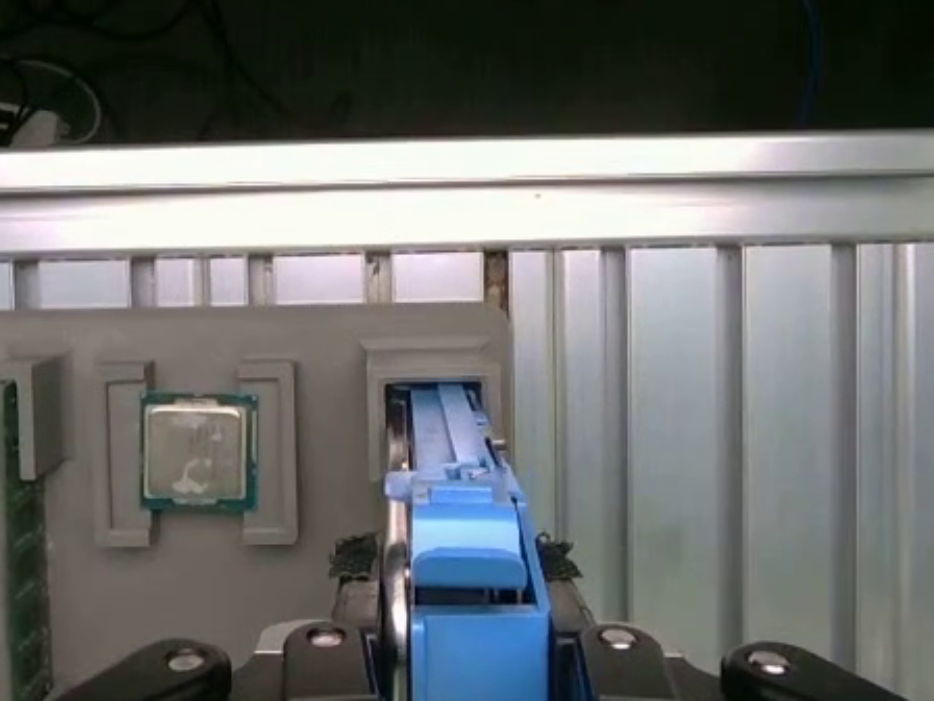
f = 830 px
What width must the gripper clear to close on the square silver processor chip in centimeters? Number only.
3.7
closer one? the blue-framed grey metal disk / the flat grey plastic holder tray
blue-framed grey metal disk
